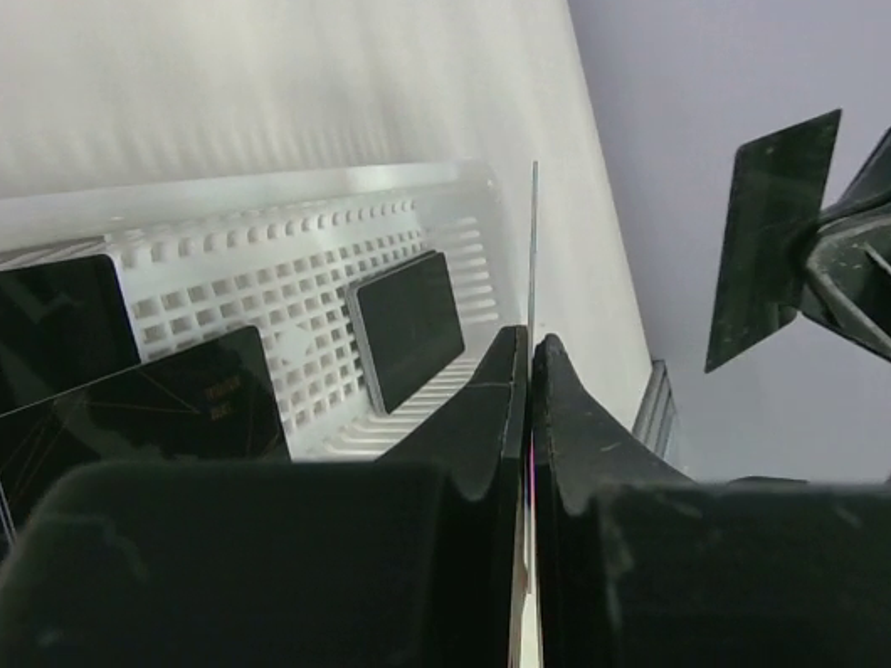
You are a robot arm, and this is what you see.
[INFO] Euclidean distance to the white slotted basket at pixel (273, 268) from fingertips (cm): 12.2
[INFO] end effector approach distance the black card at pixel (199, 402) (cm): 0.8
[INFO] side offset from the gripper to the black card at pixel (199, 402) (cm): 9.4 to the left
